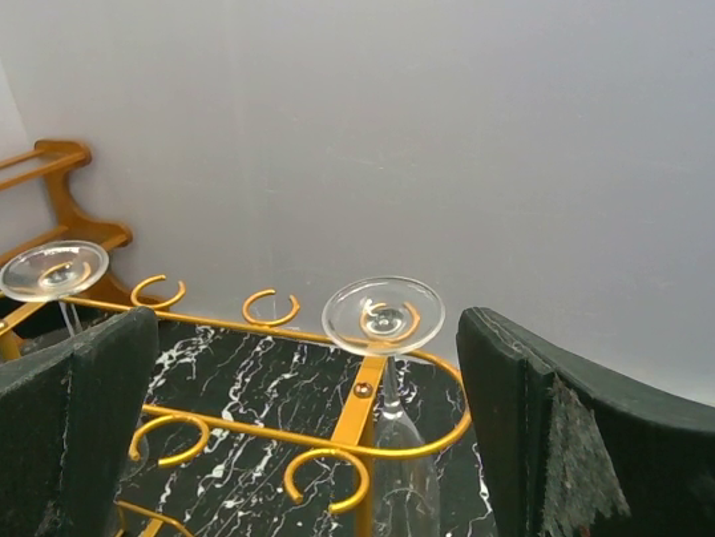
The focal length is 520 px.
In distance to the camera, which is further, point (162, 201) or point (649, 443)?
point (162, 201)

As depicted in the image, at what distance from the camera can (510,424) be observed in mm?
112

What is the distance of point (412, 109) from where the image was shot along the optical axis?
633mm

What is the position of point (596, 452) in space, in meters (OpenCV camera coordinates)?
(0.035, 0.027, 0.079)

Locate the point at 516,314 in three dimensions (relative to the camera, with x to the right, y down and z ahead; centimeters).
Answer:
(21.5, 6.2, 72.0)

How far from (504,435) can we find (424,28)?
22.21 inches

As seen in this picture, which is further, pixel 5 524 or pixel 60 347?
pixel 60 347

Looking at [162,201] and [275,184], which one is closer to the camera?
[275,184]

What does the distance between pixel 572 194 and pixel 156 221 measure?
60.9cm

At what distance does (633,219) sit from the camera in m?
0.62

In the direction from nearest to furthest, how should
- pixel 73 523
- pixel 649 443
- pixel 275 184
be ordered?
pixel 649 443
pixel 73 523
pixel 275 184

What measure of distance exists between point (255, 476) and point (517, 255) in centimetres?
42.1

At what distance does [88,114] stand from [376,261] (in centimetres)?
48.5

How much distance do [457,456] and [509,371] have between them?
22.00 inches

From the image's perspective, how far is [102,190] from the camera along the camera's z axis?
82.2 cm

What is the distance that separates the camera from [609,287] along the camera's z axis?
2.192 ft

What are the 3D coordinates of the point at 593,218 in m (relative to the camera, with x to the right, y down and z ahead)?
(0.282, -0.060, 0.634)

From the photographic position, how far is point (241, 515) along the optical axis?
562mm

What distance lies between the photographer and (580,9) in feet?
1.77

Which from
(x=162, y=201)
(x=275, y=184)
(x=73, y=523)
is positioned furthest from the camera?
(x=162, y=201)

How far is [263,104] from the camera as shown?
681 millimetres

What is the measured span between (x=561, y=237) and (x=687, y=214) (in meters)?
0.14

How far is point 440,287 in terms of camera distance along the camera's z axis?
28.91 inches
